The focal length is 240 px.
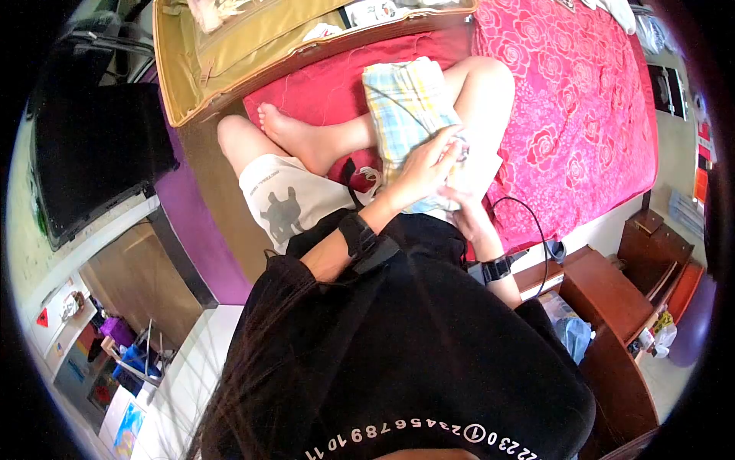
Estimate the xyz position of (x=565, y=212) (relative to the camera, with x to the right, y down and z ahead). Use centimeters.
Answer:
(52.6, -2.6, 44.5)

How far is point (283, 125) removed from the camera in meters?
0.448

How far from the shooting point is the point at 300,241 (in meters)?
0.459

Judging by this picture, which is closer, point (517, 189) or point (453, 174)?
point (453, 174)

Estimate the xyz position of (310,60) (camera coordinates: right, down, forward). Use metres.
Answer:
(-0.121, -0.362, 0.426)

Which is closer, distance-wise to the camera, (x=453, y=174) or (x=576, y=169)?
(x=453, y=174)

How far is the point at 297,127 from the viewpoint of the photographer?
0.451 meters

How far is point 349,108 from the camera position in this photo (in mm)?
477

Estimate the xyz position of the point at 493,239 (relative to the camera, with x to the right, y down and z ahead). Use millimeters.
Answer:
(217, 29, 351)

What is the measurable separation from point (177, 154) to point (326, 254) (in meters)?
1.107

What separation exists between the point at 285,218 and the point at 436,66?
1.332ft

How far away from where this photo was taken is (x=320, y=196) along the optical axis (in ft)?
1.536

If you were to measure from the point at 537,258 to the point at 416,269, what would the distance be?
3.907 feet

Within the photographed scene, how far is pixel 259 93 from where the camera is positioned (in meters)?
0.455

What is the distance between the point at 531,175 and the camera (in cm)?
44.0

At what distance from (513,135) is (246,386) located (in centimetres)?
64.2

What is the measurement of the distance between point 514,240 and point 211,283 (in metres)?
1.540

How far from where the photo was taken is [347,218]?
47.7 cm

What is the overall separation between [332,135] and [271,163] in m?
0.138

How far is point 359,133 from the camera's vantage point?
46.2cm
